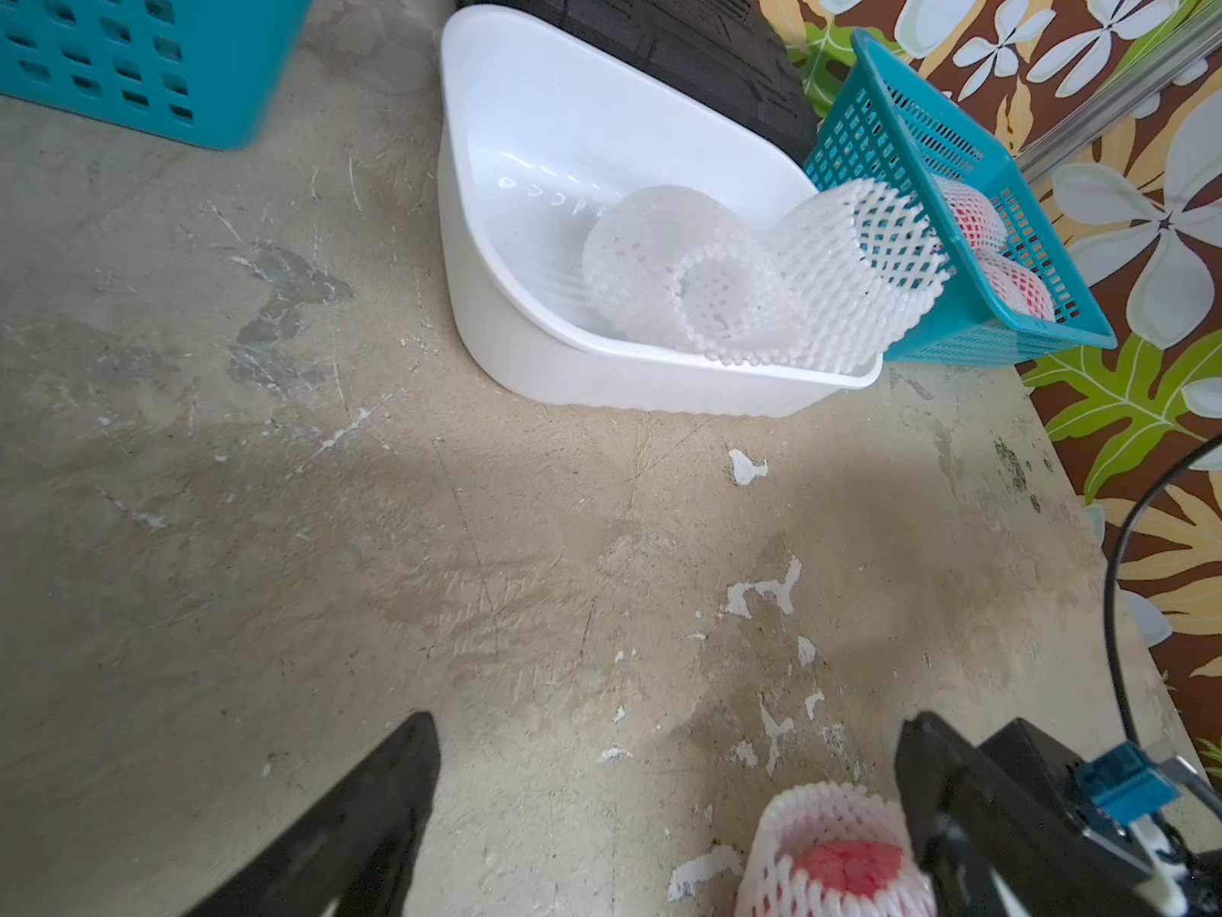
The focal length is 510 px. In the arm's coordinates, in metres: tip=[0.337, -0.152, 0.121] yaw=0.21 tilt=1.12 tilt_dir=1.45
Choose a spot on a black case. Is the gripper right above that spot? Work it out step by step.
Black case: at (705, 46)
Where the gripper would land: (493, 762)
Gap right in the picture ≈ 0.040 m
Gap up in the picture ≈ 0.362 m
Picture right, in the arm's axes = (cos(yaw), sin(yaw)) = (cos(0.21), sin(0.21)) = (0.978, 0.208)
Picture up, in the arm's axes = (-sin(yaw), cos(yaw)) = (-0.208, 0.978)
Move = gap right × picture right + gap up × picture up = 0.040 × (0.978, 0.208) + 0.362 × (-0.208, 0.978) = (-0.036, 0.362) m
New position = tip + move = (0.337, -0.152) + (-0.036, 0.362) = (0.301, 0.210) m
Length of the move = √((-0.036)² + 0.362²) = 0.364 m
Lined up (within 0.02 m)? 0.364 ≥ 0.02, so no
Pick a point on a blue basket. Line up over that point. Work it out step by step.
Blue basket: at (899, 135)
Where the gripper would land: (493, 762)
Gap right in the picture ≈ 0.192 m
Gap up in the picture ≈ 0.372 m
Picture right, in the arm's axes = (cos(yaw), sin(yaw)) = (cos(0.21), sin(0.21)) = (0.978, 0.208)
Picture up, in the arm's axes = (-sin(yaw), cos(yaw)) = (-0.208, 0.978)
Move = gap right × picture right + gap up × picture up = 0.192 × (0.978, 0.208) + 0.372 × (-0.208, 0.978) = (0.110, 0.404) m
New position = tip + move = (0.337, -0.152) + (0.110, 0.404) = (0.447, 0.252) m
Length of the move = √(0.110² + 0.404²) = 0.419 m
Lined up before the move (within 0.02 m)? 0.419 ≥ 0.02, so no
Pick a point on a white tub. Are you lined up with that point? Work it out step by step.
White tub: at (563, 128)
Where the gripper would land: (493, 762)
Gap right in the picture ≈ -0.025 m (measured parallel to the ground, though from here the point appears right of the landing spot)
Gap up in the picture ≈ 0.269 m
Picture right, in the arm's axes = (cos(yaw), sin(yaw)) = (cos(0.21), sin(0.21)) = (0.978, 0.208)
Picture up, in the arm's axes = (-sin(yaw), cos(yaw)) = (-0.208, 0.978)
Move = gap right × picture right + gap up × picture up = -0.025 × (0.978, 0.208) + 0.269 × (-0.208, 0.978) = (-0.080, 0.258) m
New position = tip + move = (0.337, -0.152) + (-0.080, 0.258) = (0.257, 0.106) m
Length of the move = √((-0.080)² + 0.258²) = 0.270 m
Lined up (within 0.02 m)? 0.270 ≥ 0.02, so no
